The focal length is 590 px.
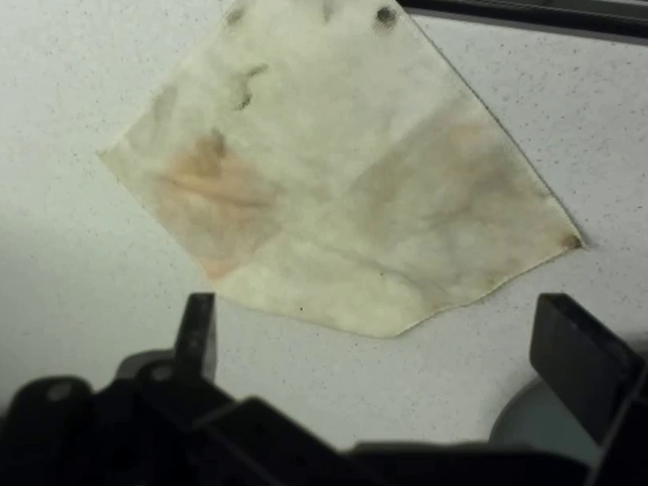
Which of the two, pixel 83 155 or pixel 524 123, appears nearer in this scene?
pixel 524 123

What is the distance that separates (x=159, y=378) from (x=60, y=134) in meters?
0.483

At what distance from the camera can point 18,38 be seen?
1.593ft

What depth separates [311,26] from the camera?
41.3 cm

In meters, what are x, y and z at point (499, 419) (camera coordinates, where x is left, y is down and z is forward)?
(-0.145, 0.149, 0.516)

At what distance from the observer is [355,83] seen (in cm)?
42.3

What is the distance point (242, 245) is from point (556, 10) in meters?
0.298

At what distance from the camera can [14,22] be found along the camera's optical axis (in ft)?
1.572

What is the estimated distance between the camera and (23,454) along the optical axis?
0.289 ft

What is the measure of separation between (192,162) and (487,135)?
0.237 metres

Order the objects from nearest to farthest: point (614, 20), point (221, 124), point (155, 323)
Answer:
point (614, 20) → point (221, 124) → point (155, 323)

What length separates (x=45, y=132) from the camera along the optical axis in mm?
528

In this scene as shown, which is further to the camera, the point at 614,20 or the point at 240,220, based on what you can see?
the point at 240,220

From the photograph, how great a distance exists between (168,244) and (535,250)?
31.9 cm

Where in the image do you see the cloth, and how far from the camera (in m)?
(336, 139), 0.448 m

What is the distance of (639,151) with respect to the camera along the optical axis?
1.296 feet

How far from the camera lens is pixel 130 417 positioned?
10.9cm

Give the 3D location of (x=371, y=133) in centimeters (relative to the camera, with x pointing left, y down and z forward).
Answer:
(-3.4, -8.1, 43.8)
